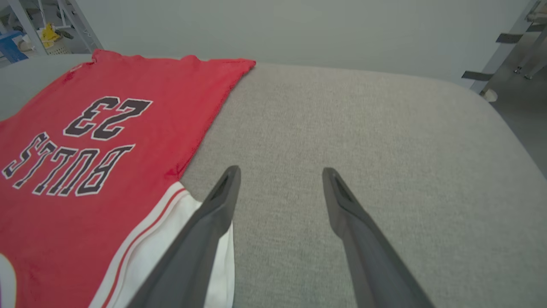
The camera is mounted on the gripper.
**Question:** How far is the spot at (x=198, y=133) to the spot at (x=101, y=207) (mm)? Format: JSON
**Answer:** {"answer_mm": 123}

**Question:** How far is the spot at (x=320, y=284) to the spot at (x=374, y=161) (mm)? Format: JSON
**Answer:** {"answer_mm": 138}

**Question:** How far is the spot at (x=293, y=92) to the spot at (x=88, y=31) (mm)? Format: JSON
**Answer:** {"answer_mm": 842}

